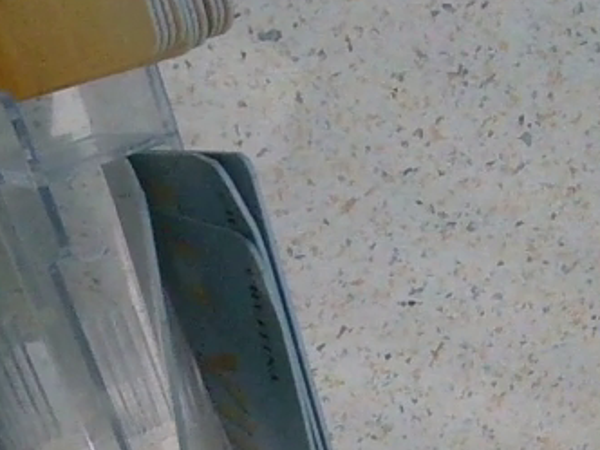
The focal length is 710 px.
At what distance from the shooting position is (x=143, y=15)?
8.5 cm

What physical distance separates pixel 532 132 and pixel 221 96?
11.5 cm

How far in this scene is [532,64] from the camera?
0.848 ft

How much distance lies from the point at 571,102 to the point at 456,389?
0.110 meters

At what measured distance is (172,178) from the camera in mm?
107

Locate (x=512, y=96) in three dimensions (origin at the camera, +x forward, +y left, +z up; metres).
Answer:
(0.257, -0.071, 0.043)

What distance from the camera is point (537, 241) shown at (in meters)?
0.273

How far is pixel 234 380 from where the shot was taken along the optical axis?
0.115 m

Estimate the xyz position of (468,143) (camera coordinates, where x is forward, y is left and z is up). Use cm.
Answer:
(25.3, -5.6, 2.7)

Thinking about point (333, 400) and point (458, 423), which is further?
point (458, 423)

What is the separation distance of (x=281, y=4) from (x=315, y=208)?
0.063 meters

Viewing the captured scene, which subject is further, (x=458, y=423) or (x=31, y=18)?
(x=458, y=423)

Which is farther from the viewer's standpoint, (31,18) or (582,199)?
(582,199)

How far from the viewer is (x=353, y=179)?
236 mm

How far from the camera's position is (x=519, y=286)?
0.898 feet

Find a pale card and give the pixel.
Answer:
[244, 367]

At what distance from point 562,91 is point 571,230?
0.051 m

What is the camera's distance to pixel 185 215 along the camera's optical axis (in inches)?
4.24
